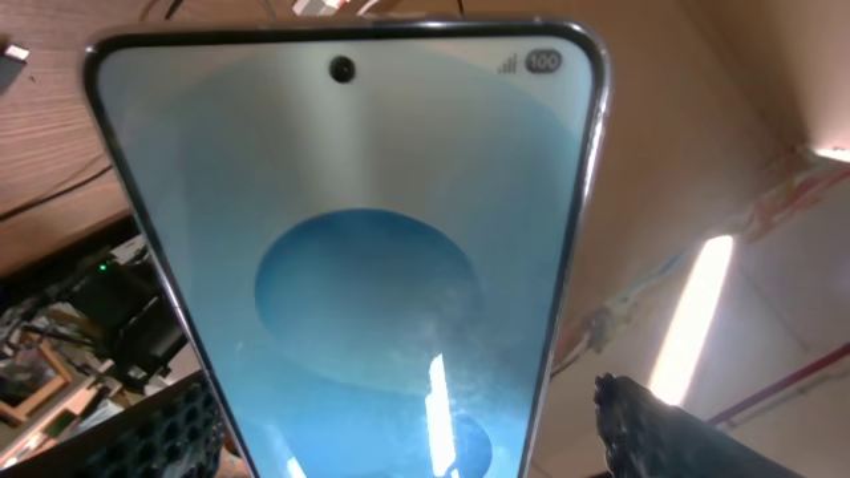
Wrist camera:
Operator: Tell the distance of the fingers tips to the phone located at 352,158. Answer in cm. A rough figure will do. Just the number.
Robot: 6
